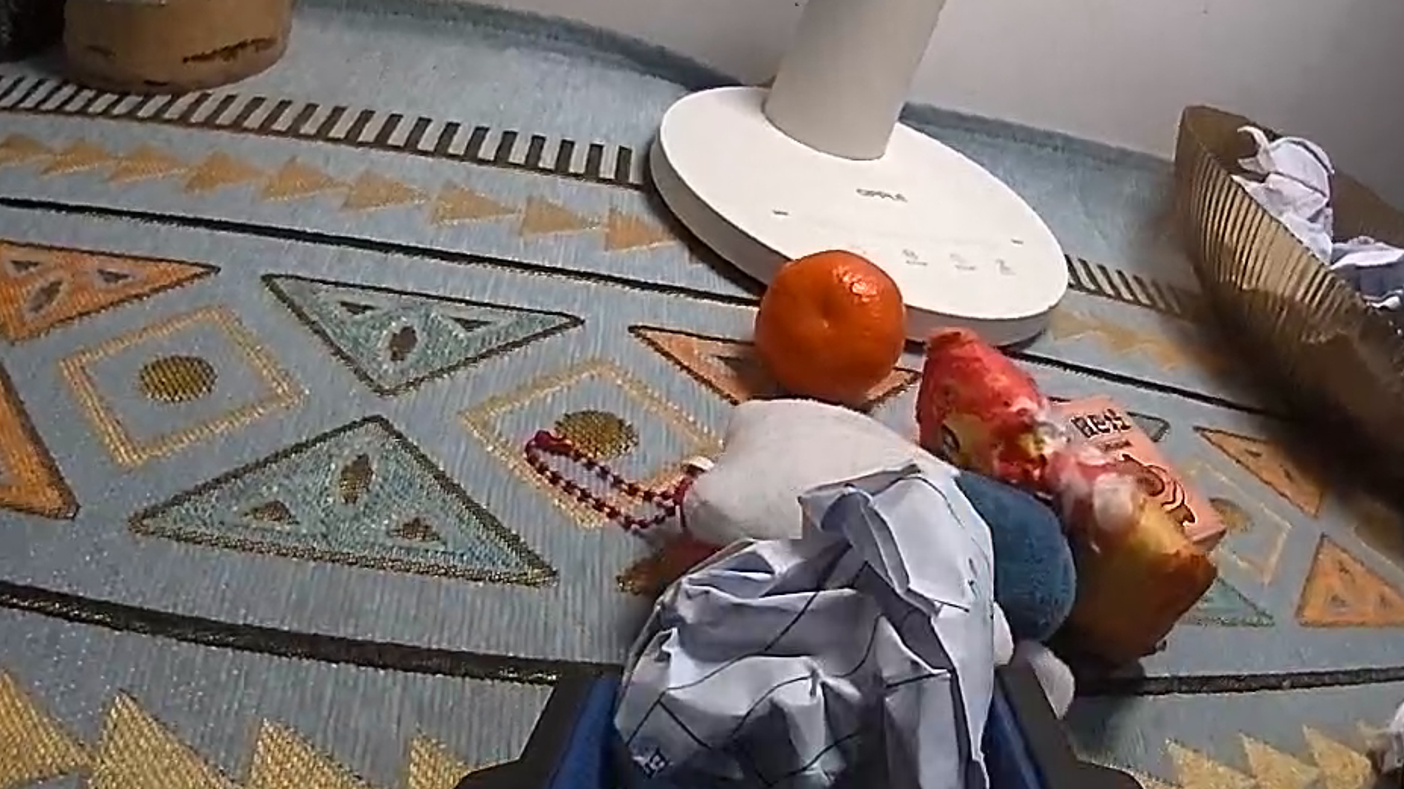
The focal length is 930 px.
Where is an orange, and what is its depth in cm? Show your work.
Pixel: (830, 315)
Endpoints: (759, 305), (902, 344)
Size in pixels = √((902 - 759)² + (344 - 305)²) = 148 px
Real size ≈ 3.8 cm
Distance = focal length × real size / size in pixels = 930 × 3.8 / 148 = 23.9 cm
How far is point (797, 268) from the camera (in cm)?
23.5
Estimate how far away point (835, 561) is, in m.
0.116
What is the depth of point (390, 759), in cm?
13.8
